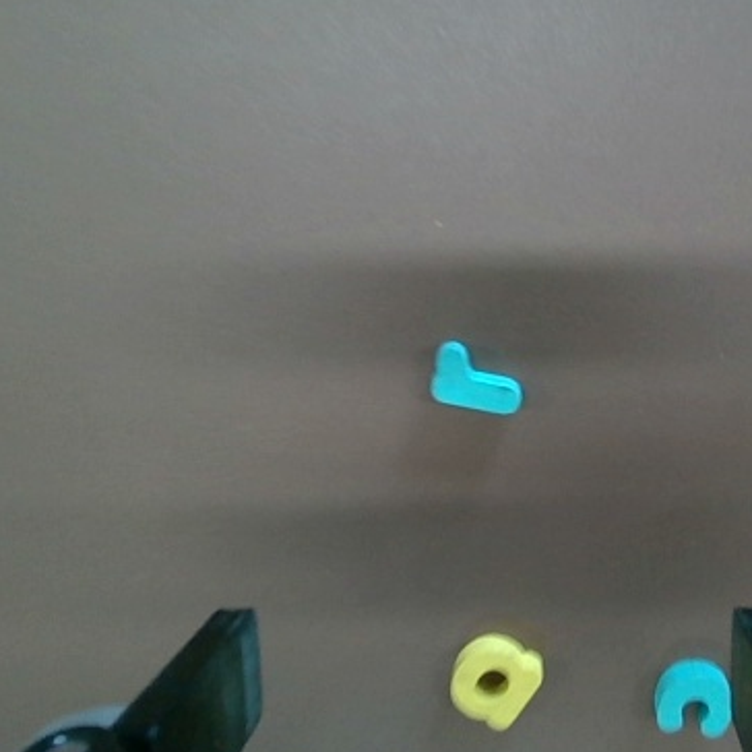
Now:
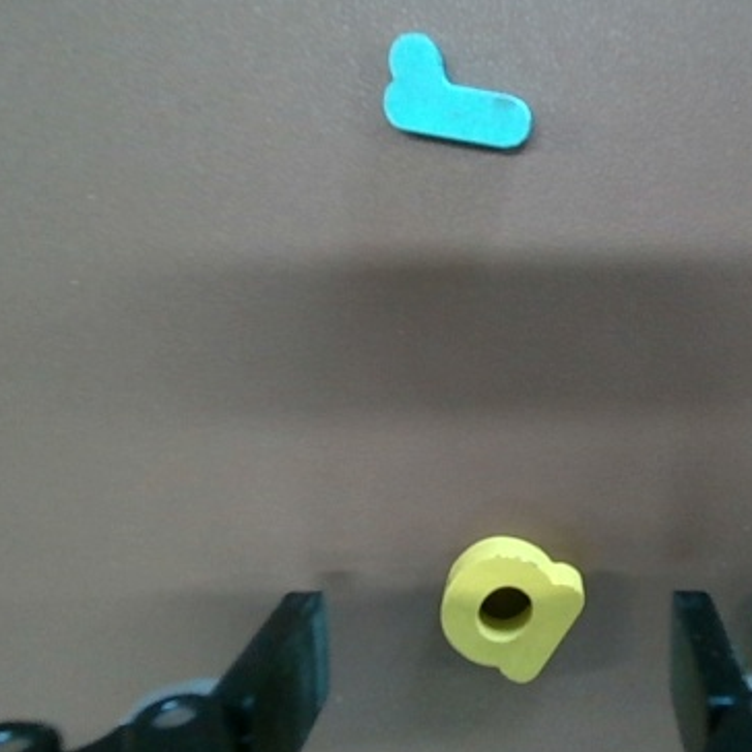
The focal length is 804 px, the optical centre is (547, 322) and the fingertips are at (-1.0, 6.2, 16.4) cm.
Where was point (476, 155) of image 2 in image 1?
[485, 418]
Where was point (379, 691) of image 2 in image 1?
[401, 742]
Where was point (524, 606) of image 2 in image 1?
[503, 682]
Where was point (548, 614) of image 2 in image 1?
[519, 686]
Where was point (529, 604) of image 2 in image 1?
[507, 680]
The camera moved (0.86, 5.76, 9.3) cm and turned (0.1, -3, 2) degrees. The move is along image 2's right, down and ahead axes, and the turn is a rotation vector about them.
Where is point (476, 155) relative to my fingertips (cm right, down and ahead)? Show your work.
In image 1: (485, 418)
Lens distortion: small
With the camera's turn undone = (485, 418) rotated by (-0.1, 3, -2) degrees = (531, 421)
Disparity in y = 421 − 155 = 266 px
Pixels from centre = 421 − 322 = 99 px
Depth = (focal length × move down − pixels from centre × move ahead) / disparity = (804 × 5.76 − 99 × 9.3) / 266 = (4631.04 − 920.7) / 266 = 3710.34 / 266 = 13.9 cm
Right of the camera = (x − centre x) × depth / focal length = (476 − 547) × 13.9 / 804 = -1.2 cm
Down from the camera = (y − centre y) × depth / focal length = (155 − 322) × 13.9 / 804 = -2.9 cm
From the fingertips = (right, down, depth) − fingertips = (-1.2, -2.9, 13.9) − (-1.0, 6.2, 16.4) = (-0.2, -9.1, -2.5) cm
Is that point where the fingertips would close? no
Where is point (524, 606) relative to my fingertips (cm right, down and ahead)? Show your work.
In image 1: (503, 682)
Lens distortion: small
With the camera's turn undone = (503, 682) rotated by (-0.1, 3, -2) degrees = (558, 684)
Disparity in y = 684 − 606 = 78 px
Pixels from centre = 684 − 322 = 362 px
Depth = (focal length × move down − pixels from centre × move ahead) / disparity = (804 × 5.76 − 362 × 9.3) / 78 = (4631.04 − 3366.6) / 78 = 1264.44 / 78 = 16.2 cm
Right of the camera = (x − centre x) × depth / focal length = (524 − 547) × 16.2 / 804 = -0.5 cm
Down from the camera = (y − centre y) × depth / focal length = (606 − 322) × 16.2 / 804 = 5.7 cm
From the fingertips = (right, down, depth) − fingertips = (-0.5, 5.7, 16.2) − (-1.0, 6.2, 16.4) = (0.5, -0.5, -0.2) cm
Is that point where the fingertips would close? yes
